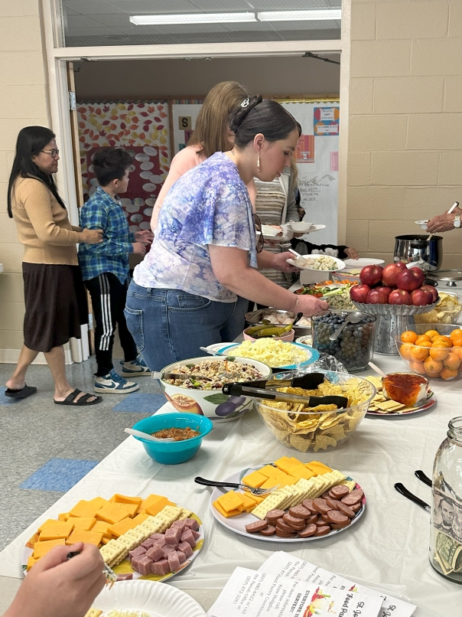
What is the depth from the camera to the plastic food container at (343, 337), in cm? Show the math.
Edge pixels: (312, 341), (373, 341)
True size across the view ≈ 17.5 cm
Apparent size = 373 − 312 = 61 px
Focal length ≈ 630 px
Depth = focal length × true size / apparent size = 630 × 17.5 / 61 = 180.7 cm
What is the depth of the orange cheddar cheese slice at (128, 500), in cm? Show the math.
Edge pixels: (110, 497), (142, 502)
True size across the view ≈ 5.4 cm
Apparent size = √((142 − 110)² + (502 − 497)²) = 32 px
Depth = focal length × true size / apparent size = 630 × 5.4 / 32 = 106.3 cm
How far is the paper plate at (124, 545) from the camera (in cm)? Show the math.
Edge pixels: (26, 568), (202, 533)
True size across the view ≈ 26.5 cm
Apparent size = √((202 − 26)² + (568 − 533)²) = 179 px
Depth = focal length × true size / apparent size = 630 × 26.5 / 179 = 93.3 cm
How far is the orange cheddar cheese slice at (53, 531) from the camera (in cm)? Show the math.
Edge pixels: (38, 530), (73, 527)
True size across the view ≈ 5.5 cm
Apparent size = √((73 − 38)² + (530 − 527)²) = 35 px
Depth = focal length × true size / apparent size = 630 × 5.5 / 35 = 99.0 cm
